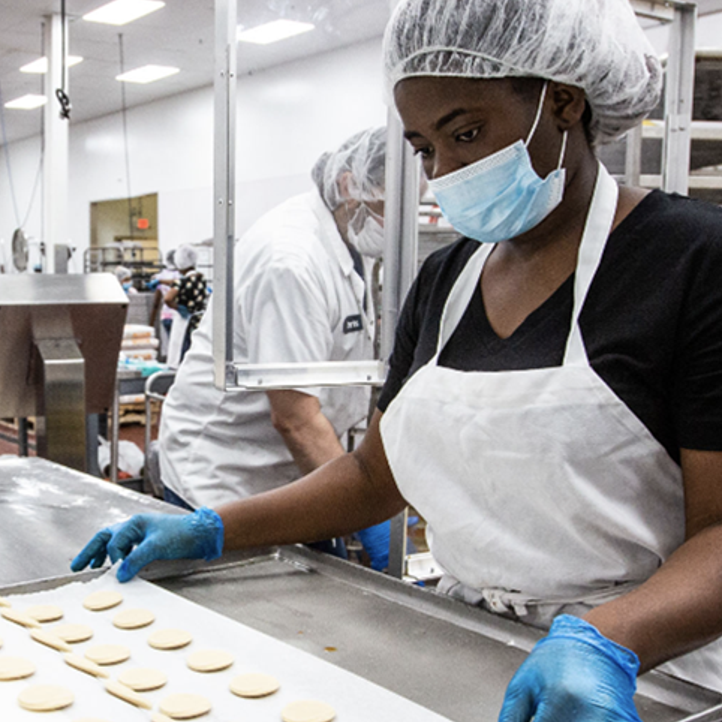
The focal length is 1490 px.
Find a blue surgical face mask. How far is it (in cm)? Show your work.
Location: (501, 192)
Edge pixels: (448, 220), (565, 152)
Apparent span = √((565 - 448)² + (220 - 152)²) = 135 px
True span ≈ 13.2 cm
Depth = focal length × true span / apparent span = 1490 × 13.2 / 135 = 145.7 cm
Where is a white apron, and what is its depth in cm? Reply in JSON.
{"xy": [551, 486], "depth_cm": 137.9}
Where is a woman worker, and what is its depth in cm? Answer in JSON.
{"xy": [559, 382], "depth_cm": 137.9}
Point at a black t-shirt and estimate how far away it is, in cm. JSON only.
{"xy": [647, 328], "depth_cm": 134.9}
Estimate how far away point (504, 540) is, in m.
1.423
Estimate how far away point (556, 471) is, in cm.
137.4
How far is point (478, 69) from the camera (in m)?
1.430
